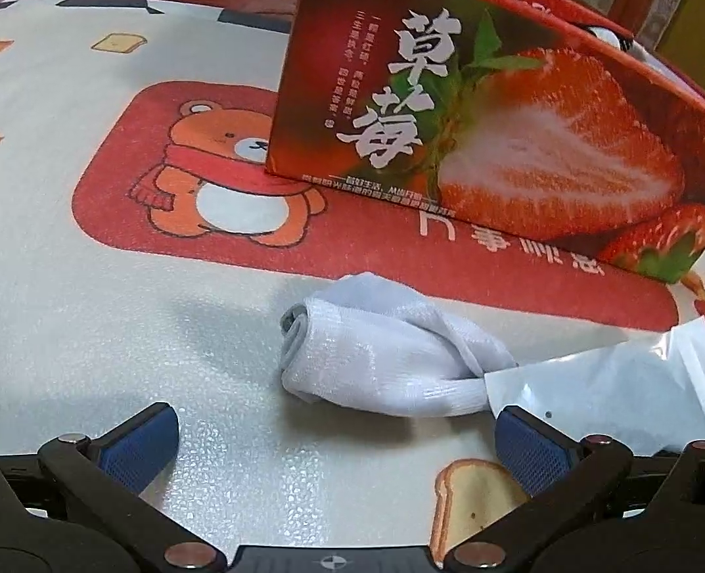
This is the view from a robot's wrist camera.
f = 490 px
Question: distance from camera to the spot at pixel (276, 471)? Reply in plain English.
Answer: 15.2 centimetres.

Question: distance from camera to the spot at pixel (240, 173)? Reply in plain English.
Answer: 25.5 centimetres.

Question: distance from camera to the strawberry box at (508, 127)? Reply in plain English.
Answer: 23.1 centimetres.

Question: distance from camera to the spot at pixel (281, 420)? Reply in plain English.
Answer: 16.5 centimetres.

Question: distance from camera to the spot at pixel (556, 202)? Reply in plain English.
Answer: 26.3 centimetres.

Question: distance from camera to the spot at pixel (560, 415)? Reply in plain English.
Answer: 17.2 centimetres.

